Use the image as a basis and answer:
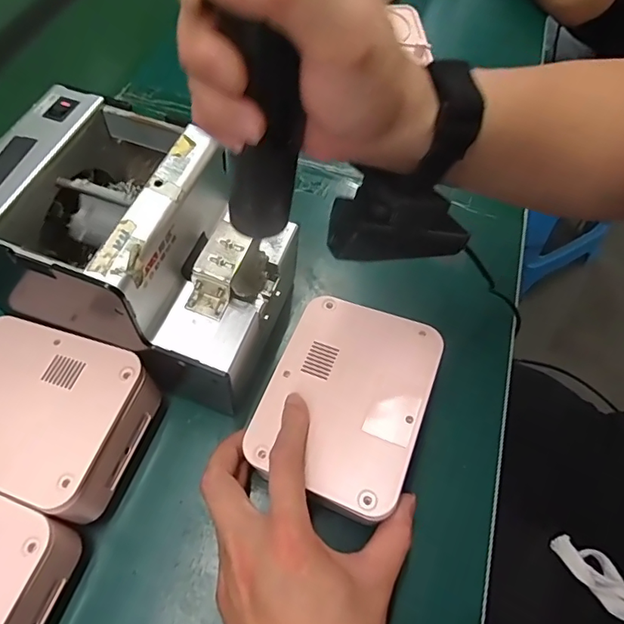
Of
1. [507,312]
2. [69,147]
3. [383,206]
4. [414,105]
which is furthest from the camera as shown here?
[507,312]

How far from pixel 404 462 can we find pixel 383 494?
0.022m

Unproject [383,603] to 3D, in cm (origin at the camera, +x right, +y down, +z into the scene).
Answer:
(3.6, 14.8, 27.5)

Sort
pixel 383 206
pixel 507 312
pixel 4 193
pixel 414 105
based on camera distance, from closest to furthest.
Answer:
pixel 414 105
pixel 383 206
pixel 4 193
pixel 507 312

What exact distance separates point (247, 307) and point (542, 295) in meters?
1.120

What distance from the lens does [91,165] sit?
13.01 inches

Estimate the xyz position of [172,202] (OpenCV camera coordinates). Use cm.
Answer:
(-7.9, -6.2, 27.9)

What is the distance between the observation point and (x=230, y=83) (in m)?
0.186

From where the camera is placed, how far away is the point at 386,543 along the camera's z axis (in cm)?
29.5

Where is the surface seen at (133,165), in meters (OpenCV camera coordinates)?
(-0.133, -0.109, 0.362)

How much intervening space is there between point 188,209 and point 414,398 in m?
0.192

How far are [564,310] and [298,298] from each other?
104.0 centimetres

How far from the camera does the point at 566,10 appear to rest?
1.983ft

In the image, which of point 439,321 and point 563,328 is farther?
point 563,328

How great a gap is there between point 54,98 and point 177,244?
12.2 cm

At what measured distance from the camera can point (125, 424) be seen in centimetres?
32.5

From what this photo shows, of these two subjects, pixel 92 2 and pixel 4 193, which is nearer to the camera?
pixel 4 193

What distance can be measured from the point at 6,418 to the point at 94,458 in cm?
6.5

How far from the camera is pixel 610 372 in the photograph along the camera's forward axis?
125.7 cm

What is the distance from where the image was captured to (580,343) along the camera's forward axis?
4.159 feet

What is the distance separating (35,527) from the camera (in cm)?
27.9

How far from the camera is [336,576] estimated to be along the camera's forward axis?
0.264 m
